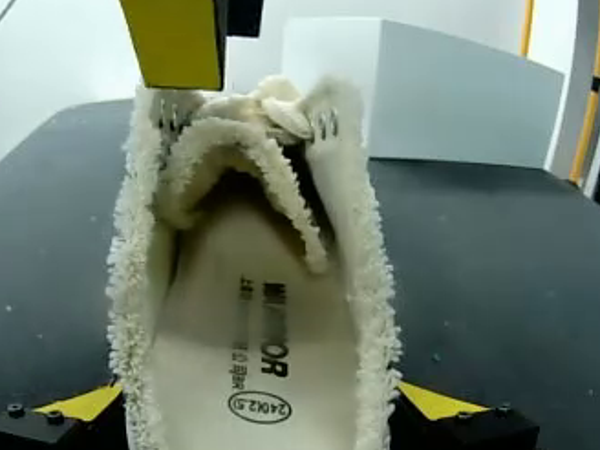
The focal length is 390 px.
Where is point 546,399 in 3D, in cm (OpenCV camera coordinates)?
(11.1, 7.3, 13.2)

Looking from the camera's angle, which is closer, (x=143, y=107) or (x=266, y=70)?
(x=143, y=107)

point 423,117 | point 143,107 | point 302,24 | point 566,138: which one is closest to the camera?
point 143,107

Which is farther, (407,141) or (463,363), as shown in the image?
(407,141)

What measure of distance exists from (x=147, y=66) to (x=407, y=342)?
14.6cm

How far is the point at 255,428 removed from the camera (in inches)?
3.42

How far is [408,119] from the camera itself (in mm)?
372

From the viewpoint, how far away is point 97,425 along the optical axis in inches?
2.94

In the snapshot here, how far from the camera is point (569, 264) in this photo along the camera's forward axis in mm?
239

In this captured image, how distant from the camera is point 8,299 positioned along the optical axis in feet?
0.496

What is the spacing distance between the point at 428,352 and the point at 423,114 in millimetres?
283

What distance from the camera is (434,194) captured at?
1.040 ft

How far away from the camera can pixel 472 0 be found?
4.705ft

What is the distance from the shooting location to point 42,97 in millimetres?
1214

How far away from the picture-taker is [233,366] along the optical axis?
4.10 inches

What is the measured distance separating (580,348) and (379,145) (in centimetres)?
27.1

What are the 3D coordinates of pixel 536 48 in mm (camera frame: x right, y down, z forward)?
(1225, -914, 1557)

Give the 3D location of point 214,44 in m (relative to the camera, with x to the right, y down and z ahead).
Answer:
(-0.018, -0.041, 0.080)

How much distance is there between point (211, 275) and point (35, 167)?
301 millimetres

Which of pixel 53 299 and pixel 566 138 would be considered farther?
pixel 566 138

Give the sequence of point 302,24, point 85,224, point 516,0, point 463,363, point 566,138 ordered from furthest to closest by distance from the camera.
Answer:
point 566,138 > point 516,0 > point 302,24 > point 85,224 > point 463,363

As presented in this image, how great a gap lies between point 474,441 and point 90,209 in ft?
0.849

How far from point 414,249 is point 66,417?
20.8cm
